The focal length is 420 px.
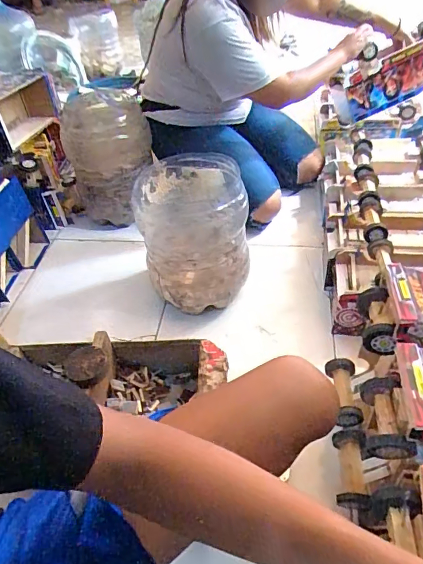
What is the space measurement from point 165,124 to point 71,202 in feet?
1.188

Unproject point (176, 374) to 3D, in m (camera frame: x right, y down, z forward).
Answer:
(-0.061, 0.164, 0.738)

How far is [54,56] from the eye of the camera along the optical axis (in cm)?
197.9

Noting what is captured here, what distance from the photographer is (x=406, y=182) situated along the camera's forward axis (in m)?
1.079

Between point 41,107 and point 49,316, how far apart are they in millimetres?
703

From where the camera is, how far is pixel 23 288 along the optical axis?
1.149m

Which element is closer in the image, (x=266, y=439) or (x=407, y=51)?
(x=266, y=439)

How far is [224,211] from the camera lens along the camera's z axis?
2.745 feet

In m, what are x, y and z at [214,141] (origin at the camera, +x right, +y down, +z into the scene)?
(0.007, -0.382, 1.137)

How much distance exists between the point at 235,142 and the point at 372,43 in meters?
0.461

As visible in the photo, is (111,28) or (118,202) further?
(111,28)

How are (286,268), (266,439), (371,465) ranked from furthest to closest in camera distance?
(286,268), (371,465), (266,439)

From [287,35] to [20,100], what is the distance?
1.220m

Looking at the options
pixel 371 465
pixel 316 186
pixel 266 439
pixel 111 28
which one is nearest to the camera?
pixel 266 439

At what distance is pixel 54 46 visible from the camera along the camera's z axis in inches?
77.65

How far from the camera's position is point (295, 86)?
1.200 meters

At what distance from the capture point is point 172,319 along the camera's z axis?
0.981 metres

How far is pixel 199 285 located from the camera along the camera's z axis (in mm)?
931

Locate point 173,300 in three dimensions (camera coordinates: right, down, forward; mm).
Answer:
(-88, 42, 958)

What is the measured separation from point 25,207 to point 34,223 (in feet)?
0.213

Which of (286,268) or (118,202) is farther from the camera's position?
(118,202)

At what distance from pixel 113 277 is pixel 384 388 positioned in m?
0.823

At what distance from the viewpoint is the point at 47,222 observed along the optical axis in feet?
4.118
